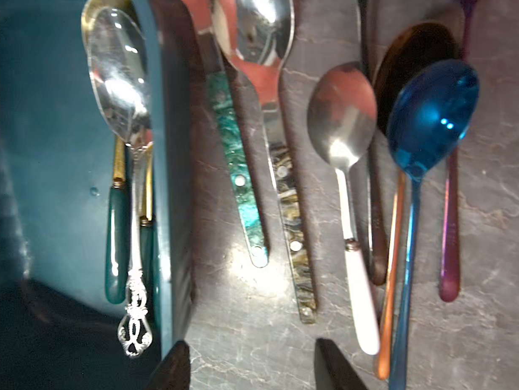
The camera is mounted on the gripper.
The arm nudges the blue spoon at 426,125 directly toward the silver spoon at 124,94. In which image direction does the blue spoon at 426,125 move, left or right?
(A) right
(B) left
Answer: (B) left
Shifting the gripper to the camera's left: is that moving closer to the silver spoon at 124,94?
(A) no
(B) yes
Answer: (B) yes
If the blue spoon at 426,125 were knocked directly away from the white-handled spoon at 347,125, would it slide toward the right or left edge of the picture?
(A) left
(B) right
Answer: (B) right
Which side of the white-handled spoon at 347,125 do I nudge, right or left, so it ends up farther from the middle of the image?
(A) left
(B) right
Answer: (A) left
